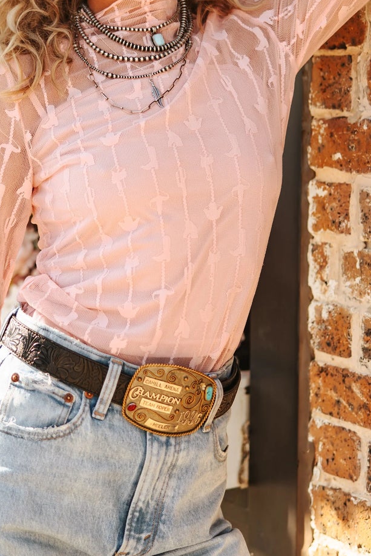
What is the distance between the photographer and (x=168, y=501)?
1.64m

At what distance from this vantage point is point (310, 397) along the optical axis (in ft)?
6.66

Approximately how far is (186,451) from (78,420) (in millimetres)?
156

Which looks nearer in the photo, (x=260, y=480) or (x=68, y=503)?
(x=68, y=503)

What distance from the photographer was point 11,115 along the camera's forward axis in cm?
171

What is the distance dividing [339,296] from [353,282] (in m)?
0.04

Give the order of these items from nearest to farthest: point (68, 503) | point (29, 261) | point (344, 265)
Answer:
point (68, 503) → point (344, 265) → point (29, 261)

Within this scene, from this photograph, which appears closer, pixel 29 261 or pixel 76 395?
pixel 76 395

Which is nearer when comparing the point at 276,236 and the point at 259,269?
the point at 259,269

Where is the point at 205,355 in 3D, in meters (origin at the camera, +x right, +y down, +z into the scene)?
(0.03, 0.11, 1.69)

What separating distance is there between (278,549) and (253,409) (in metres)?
0.25

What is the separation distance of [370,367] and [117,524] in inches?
20.0

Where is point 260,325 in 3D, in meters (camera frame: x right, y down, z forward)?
(0.13, 0.08, 2.15)

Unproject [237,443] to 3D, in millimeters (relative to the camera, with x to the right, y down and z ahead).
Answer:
(93, 299, 2184)

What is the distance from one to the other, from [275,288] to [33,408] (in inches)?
23.8

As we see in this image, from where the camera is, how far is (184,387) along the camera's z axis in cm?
163

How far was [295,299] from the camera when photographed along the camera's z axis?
6.71 feet

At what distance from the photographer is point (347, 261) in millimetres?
1924

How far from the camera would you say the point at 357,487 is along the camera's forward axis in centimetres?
194

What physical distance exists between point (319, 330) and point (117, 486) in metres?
0.52

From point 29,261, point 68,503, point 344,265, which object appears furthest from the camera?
point 29,261

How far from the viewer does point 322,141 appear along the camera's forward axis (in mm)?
1942

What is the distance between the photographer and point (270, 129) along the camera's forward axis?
1.74 m
